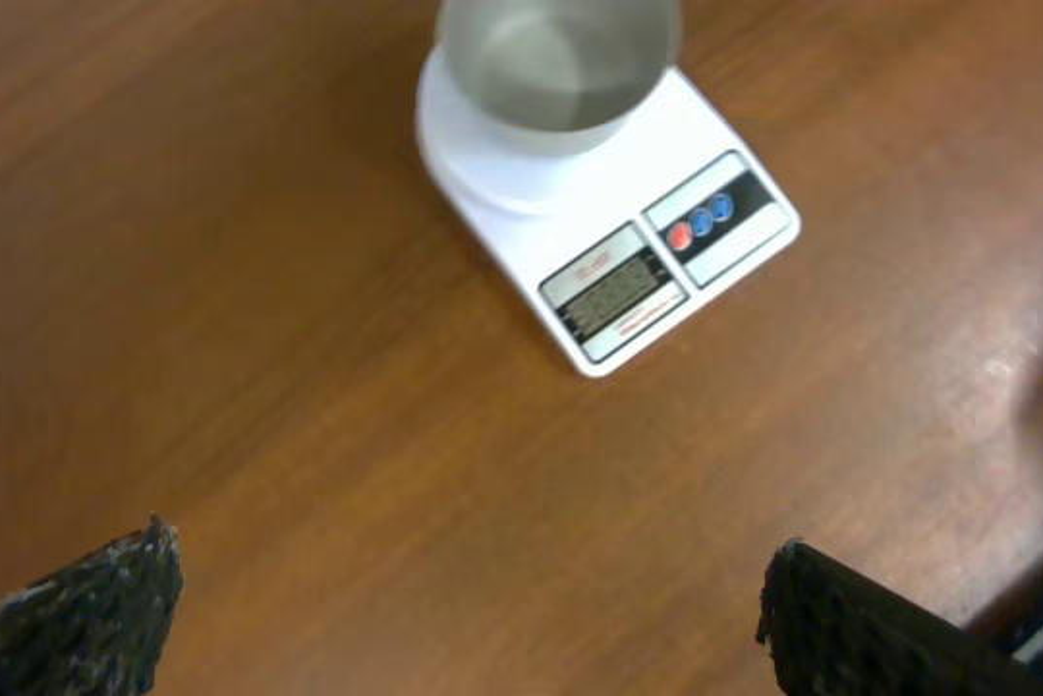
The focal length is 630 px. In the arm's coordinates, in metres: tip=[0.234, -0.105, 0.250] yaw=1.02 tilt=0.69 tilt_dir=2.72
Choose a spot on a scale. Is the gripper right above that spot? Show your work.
Scale: at (624, 229)
Where the gripper would land: (528, 514)
Offset right in the image: about 0.057 m
Offset up in the image: about 0.157 m
Image right, in the arm's axes = (cos(yaw), sin(yaw)) = (cos(1.02), sin(1.02)) = (0.523, 0.852)
Image up, in the arm's axes = (-sin(yaw), cos(yaw)) = (-0.852, 0.523)
Move = offset right * image right + offset up * image up = 0.057 * (0.523, 0.852) + 0.157 * (-0.852, 0.523) = (-0.104, 0.131) m
Target = tip + move = (0.234, -0.105) + (-0.104, 0.131) = (0.130, 0.026) m
Length of the move = sqrt((-0.104)^2 + 0.131^2) = 0.167 m
Lined up (within 0.02 m)? 0.167 >= 0.02, so no
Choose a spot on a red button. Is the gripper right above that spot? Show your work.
Red button: at (680, 232)
Where the gripper would land: (528, 514)
Offset right in the image: about 0.088 m
Offset up in the image: about 0.155 m
Image right, in the arm's axes = (cos(yaw), sin(yaw)) = (cos(1.02), sin(1.02)) = (0.523, 0.852)
Image up, in the arm's axes = (-sin(yaw), cos(yaw)) = (-0.852, 0.523)
Move = offset right * image right + offset up * image up = 0.088 * (0.523, 0.852) + 0.155 * (-0.852, 0.523) = (-0.086, 0.156) m
Target = tip + move = (0.234, -0.105) + (-0.086, 0.156) = (0.148, 0.051) m
Length of the move = sqrt((-0.086)^2 + 0.156^2) = 0.178 m
Lined up (within 0.02 m)? 0.178 >= 0.02, so no
